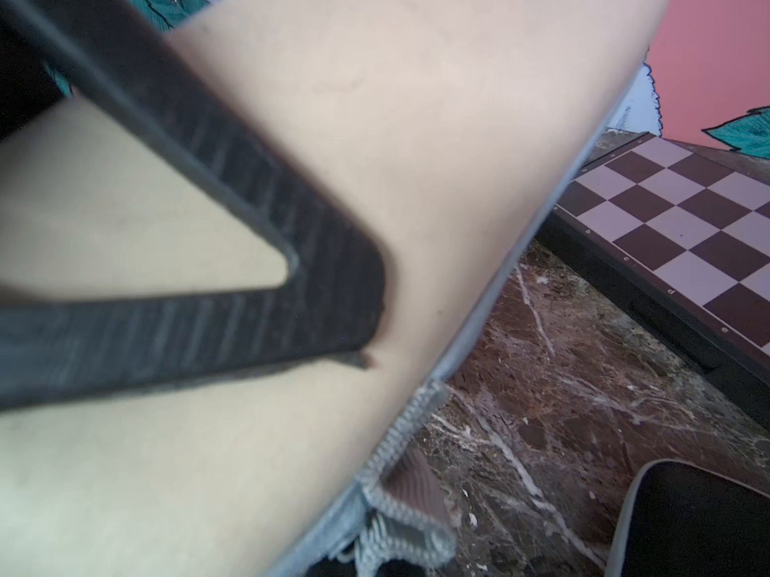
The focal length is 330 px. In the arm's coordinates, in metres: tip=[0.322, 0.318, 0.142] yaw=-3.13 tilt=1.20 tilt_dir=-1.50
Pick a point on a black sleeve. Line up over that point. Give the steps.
Black sleeve: at (722, 528)
Going straight down, the gripper lands at: (397, 543)
Error right in the picture ≈ 0.139 m
Error up in the picture ≈ -0.002 m
Picture right, in the arm's axes = (cos(yaw), sin(yaw)) = (cos(-3.13), sin(-3.13)) = (-1.000, -0.012)
Picture up, in the arm's axes = (-sin(yaw), cos(yaw)) = (0.012, -1.000)
Move = error right * picture right + error up * picture up = 0.139 * (-1.000, -0.012) + (-0.002) * (0.012, -1.000) = (-0.139, 0.000) m
Target = tip + move = (0.322, 0.318) + (-0.139, 0.000) = (0.183, 0.318) m
Distance to move = sqrt((-0.139)^2 + 0.000^2) = 0.139 m
Lined up before the move (within 0.02 m)? 0.139 >= 0.02, so no
